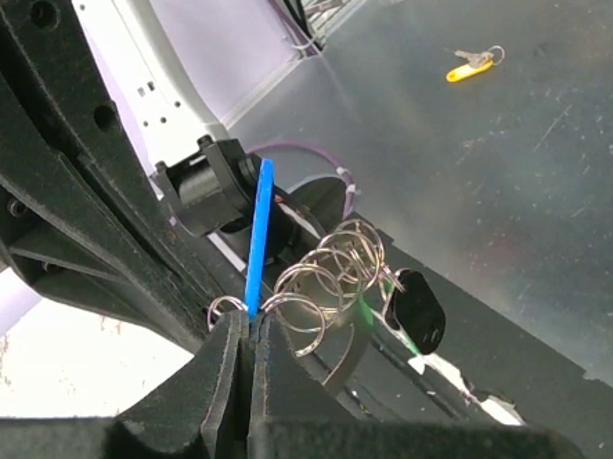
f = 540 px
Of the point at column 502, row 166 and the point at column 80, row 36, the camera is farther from the point at column 502, row 166.
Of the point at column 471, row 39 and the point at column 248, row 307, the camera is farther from the point at column 471, row 39.
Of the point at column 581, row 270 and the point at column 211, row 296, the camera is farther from the point at column 581, row 270.
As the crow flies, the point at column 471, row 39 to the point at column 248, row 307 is 59.4 cm.
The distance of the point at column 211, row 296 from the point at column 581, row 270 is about 32.8 cm.
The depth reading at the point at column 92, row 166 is 16.1 cm.
